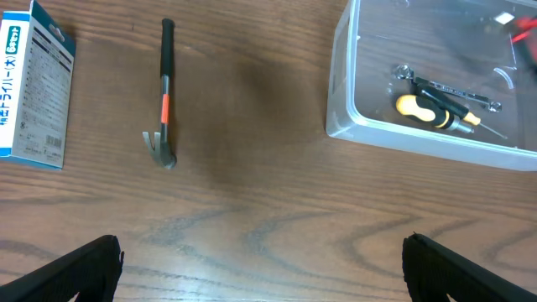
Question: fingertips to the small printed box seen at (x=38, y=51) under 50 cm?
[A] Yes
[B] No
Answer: A

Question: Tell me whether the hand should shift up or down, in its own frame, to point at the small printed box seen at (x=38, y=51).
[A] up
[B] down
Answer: A

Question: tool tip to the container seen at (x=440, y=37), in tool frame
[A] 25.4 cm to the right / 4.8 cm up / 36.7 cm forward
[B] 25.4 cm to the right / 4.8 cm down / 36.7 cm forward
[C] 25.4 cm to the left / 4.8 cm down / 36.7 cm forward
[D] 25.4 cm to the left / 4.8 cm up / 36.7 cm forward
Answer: A

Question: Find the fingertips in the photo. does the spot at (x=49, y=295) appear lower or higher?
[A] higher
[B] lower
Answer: B

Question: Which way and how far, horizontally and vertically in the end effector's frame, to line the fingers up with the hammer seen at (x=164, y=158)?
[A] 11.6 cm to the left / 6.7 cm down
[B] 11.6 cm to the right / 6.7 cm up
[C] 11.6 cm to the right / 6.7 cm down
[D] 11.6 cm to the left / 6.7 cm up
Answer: A

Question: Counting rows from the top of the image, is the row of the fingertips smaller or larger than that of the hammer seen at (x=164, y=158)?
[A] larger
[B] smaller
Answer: A

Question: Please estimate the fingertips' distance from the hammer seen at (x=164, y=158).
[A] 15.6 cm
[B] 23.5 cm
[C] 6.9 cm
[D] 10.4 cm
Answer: B

